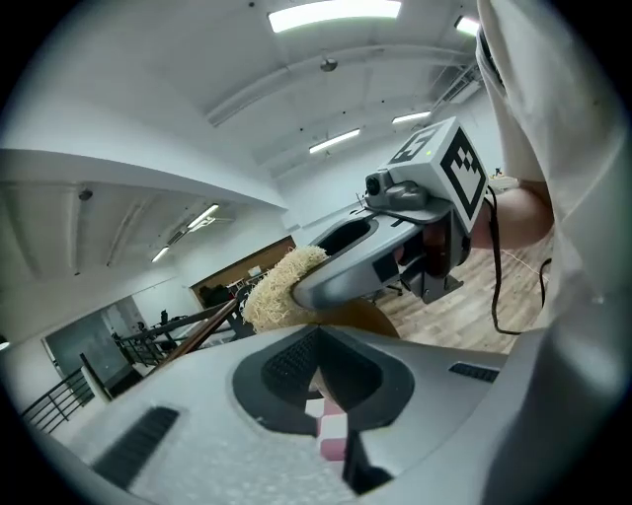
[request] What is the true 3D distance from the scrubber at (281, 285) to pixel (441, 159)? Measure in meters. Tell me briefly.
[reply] As the crow flies, the scrubber at (281, 285) to pixel (441, 159) is 0.178 meters.
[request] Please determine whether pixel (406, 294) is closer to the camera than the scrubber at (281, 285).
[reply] nope
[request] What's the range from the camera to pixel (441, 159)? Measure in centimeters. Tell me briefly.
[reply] From the lens, pixel (441, 159) is about 9.5 centimeters away.
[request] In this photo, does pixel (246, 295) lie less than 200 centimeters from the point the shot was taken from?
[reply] yep
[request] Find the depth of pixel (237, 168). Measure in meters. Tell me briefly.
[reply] The estimated depth of pixel (237, 168) from the camera is 2.029 meters.
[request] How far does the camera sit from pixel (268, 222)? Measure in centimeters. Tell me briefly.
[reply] Measured from the camera, pixel (268, 222) is 464.3 centimeters away.
